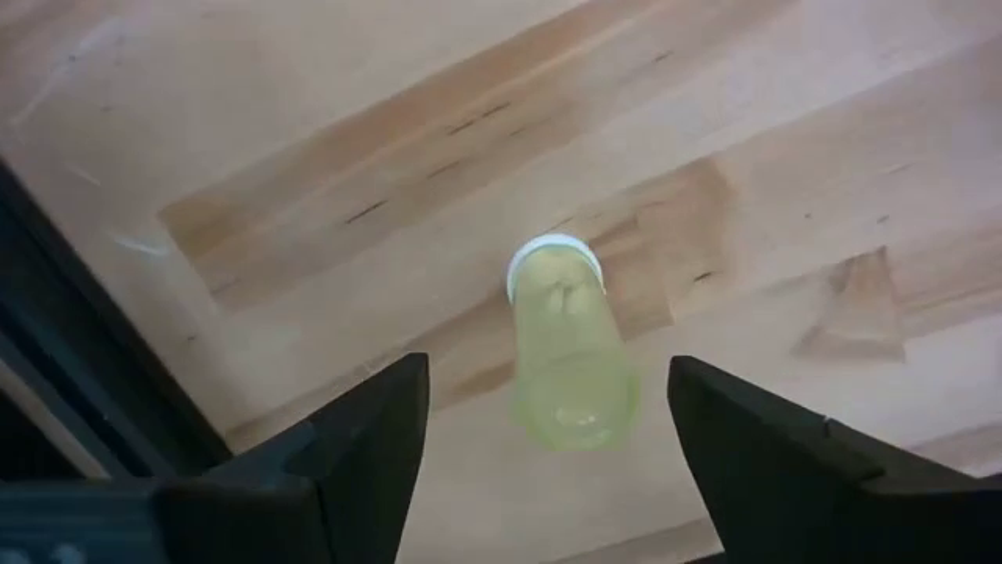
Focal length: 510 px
Once the picture is rotated 180 degrees, which would have the larger top-origin y pixel value, the white cap near (555, 240) or the pale yellow-green medicine bottle near (575, 373)?
the white cap
If you cropped rows off the top of the photo one at a time, which of the white cap near (555, 240) or the pale yellow-green medicine bottle near (575, 373) would disappear first?
the white cap
